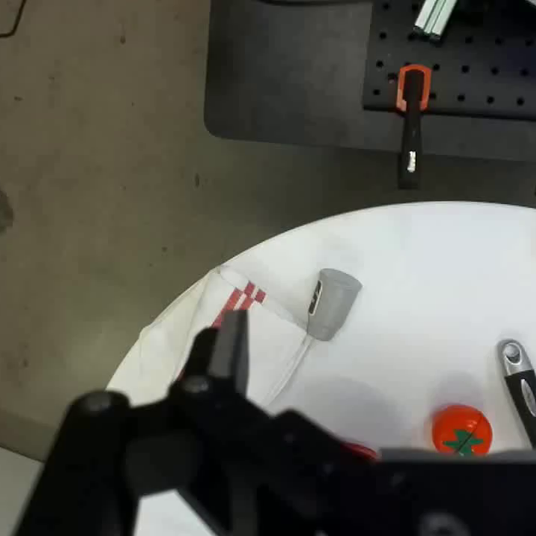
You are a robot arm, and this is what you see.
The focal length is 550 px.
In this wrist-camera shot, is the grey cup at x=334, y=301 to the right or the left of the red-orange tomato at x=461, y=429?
left
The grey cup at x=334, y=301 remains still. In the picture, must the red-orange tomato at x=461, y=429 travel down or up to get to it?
up
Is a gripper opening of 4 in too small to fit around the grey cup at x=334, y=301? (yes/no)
no
